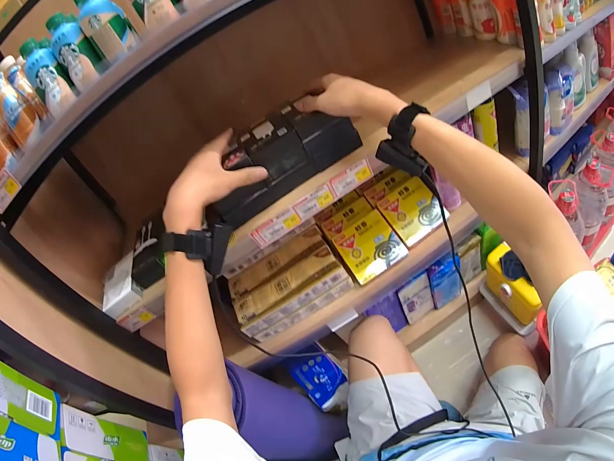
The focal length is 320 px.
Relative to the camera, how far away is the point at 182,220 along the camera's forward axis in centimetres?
35.8

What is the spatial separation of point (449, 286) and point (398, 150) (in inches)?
24.99

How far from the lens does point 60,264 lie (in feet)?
1.415

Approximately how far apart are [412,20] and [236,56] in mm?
493

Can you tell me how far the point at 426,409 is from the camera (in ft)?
1.967

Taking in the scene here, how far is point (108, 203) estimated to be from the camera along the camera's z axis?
2.310 ft

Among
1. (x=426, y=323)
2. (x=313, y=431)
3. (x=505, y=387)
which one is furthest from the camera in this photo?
(x=426, y=323)

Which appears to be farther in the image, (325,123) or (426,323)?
(426,323)

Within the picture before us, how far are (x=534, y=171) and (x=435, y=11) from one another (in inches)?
20.59

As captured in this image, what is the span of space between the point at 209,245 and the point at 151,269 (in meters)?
0.197

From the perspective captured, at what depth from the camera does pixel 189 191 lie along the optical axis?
369 millimetres

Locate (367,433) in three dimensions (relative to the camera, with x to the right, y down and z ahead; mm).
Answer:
(131, 447, 576)

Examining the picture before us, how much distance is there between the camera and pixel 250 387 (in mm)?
529

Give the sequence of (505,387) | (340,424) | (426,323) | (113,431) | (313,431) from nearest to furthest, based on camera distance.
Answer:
(113,431) → (505,387) → (313,431) → (340,424) → (426,323)

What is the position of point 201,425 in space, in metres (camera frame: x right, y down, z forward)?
(-0.119, 0.226, 0.295)

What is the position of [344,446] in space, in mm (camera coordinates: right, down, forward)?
(98, 582, 692)

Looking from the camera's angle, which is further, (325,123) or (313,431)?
(313,431)

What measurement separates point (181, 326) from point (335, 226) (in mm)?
510

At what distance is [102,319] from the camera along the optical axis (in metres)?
0.484

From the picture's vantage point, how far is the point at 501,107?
723 mm

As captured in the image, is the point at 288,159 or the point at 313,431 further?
the point at 313,431

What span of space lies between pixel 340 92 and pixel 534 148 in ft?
1.881

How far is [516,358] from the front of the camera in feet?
2.105
